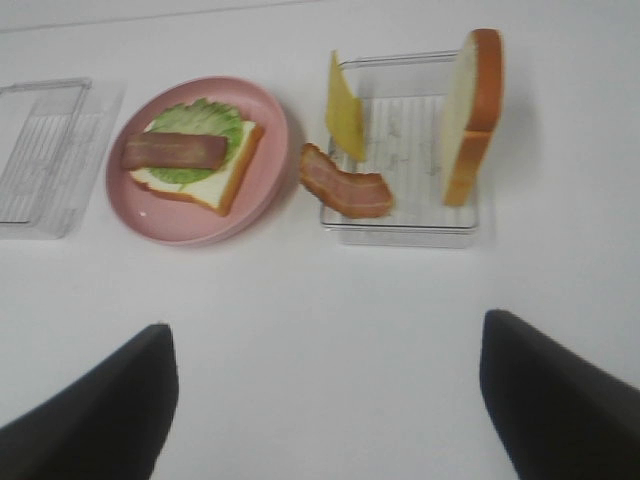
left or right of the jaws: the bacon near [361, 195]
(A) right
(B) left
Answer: (A)
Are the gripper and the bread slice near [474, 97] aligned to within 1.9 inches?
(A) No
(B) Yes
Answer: (A)
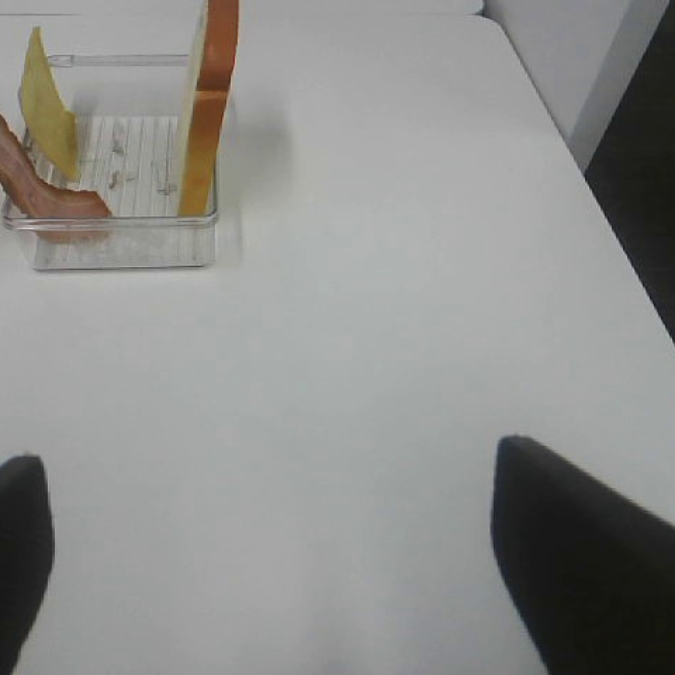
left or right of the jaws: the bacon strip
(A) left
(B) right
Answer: (A)
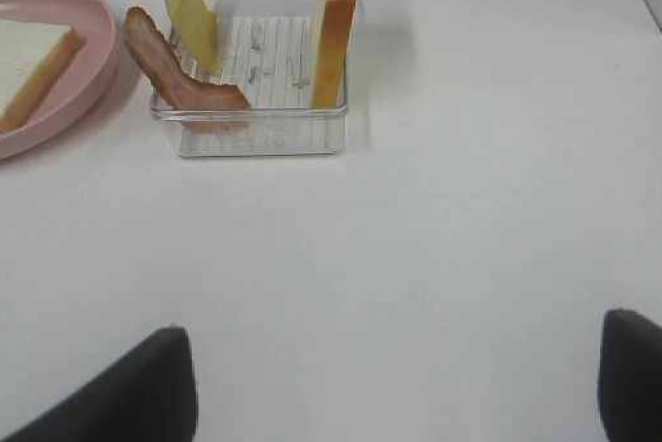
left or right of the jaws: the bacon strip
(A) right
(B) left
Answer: (B)
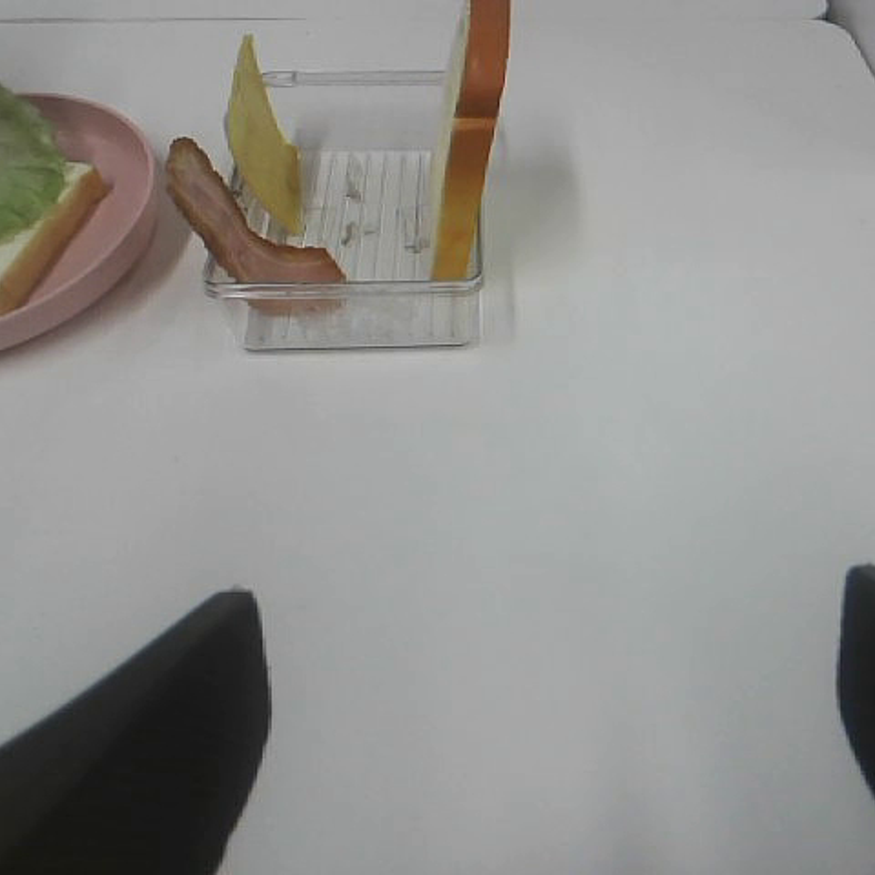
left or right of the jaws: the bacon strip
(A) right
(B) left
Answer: (B)
